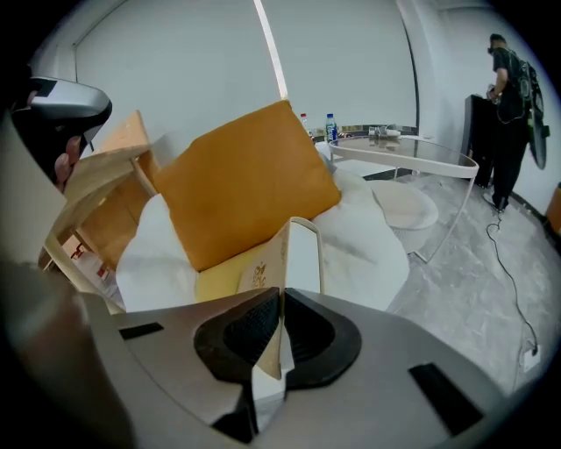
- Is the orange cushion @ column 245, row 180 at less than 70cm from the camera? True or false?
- true
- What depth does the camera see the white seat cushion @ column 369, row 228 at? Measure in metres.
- Approximately 0.287m.
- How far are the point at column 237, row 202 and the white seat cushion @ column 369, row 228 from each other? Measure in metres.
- approx 0.337m
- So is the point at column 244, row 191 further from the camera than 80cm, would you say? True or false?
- false
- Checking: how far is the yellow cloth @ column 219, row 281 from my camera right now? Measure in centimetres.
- Roughly 33.4cm.
